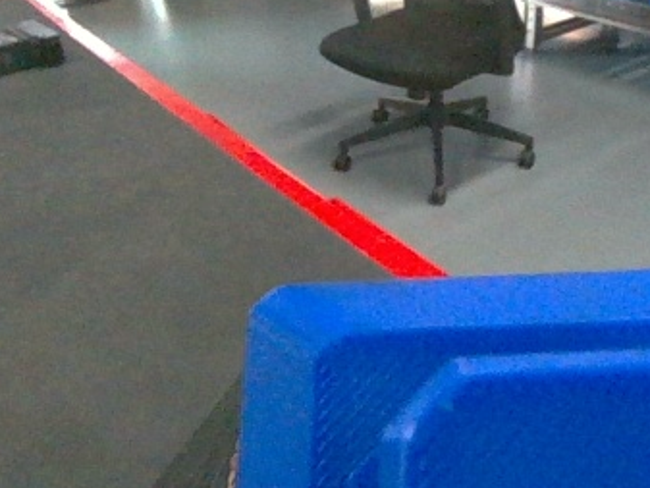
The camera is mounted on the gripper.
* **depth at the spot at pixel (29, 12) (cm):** 139.3
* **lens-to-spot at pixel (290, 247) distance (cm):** 71.6
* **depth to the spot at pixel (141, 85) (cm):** 107.7
